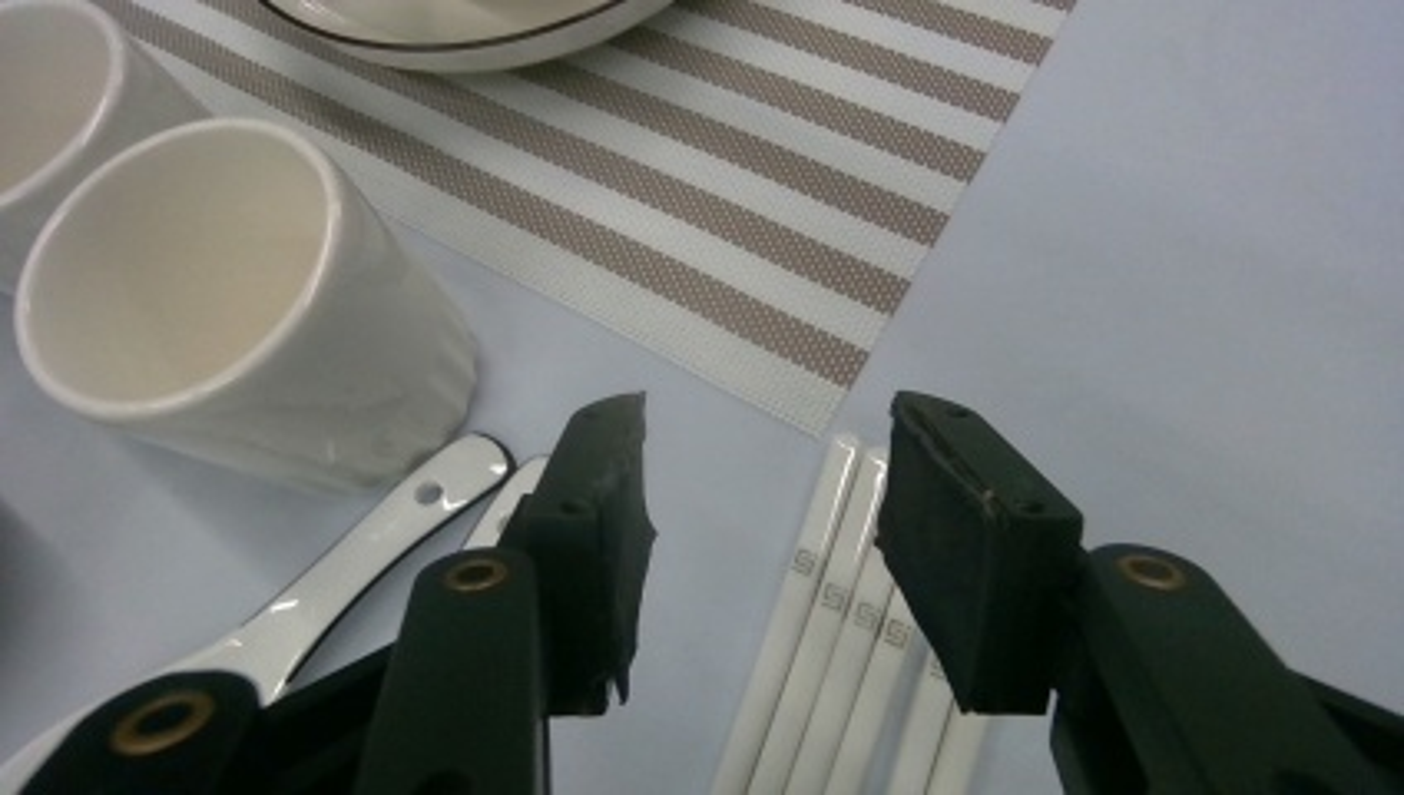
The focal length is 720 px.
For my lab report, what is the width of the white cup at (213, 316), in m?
0.056 m

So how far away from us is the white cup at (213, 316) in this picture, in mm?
161 mm

